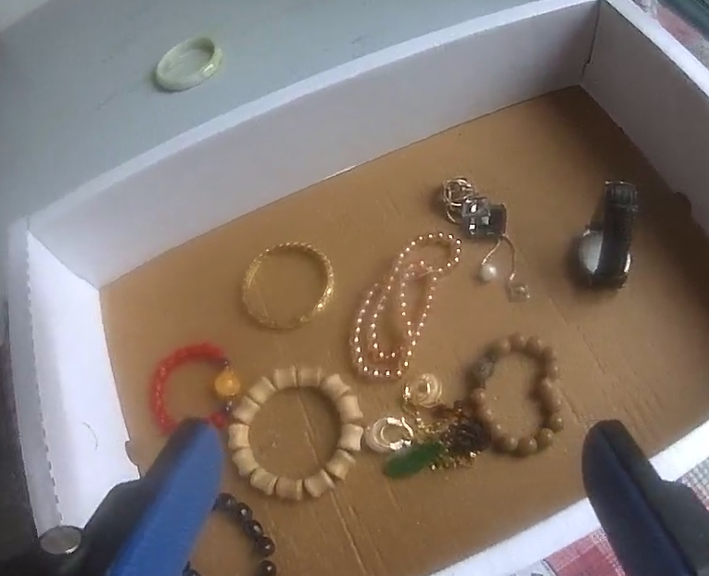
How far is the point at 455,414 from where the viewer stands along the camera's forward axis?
33.4 cm

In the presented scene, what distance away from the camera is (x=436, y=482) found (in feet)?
1.046

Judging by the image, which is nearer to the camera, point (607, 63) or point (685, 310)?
point (685, 310)

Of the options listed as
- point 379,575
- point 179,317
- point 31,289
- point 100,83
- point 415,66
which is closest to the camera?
point 379,575

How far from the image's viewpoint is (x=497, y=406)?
333 mm

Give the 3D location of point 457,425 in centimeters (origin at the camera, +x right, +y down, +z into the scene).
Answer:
(6.1, 8.3, 33.1)

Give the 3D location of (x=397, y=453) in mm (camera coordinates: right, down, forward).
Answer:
(24, 99, 330)

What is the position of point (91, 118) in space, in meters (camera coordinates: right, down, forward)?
(-0.284, -0.177, 0.545)

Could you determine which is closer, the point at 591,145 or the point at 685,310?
the point at 685,310

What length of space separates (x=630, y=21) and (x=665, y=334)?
22.1 centimetres

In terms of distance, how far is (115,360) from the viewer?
395 millimetres

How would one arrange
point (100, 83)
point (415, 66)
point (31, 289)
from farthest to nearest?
point (100, 83) → point (415, 66) → point (31, 289)

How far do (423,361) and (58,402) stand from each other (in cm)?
22.5

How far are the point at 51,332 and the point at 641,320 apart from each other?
381mm

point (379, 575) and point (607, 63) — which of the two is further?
point (607, 63)

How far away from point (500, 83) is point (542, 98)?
2.00 inches

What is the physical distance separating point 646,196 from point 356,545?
31.4 centimetres

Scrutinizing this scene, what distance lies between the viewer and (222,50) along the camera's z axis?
55.1 cm

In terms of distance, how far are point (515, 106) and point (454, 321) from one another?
0.197 metres

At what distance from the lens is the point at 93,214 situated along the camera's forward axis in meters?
0.361

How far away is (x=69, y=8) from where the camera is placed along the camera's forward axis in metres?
0.690

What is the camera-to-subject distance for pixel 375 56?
356 millimetres

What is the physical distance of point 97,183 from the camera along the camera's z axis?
0.350 meters
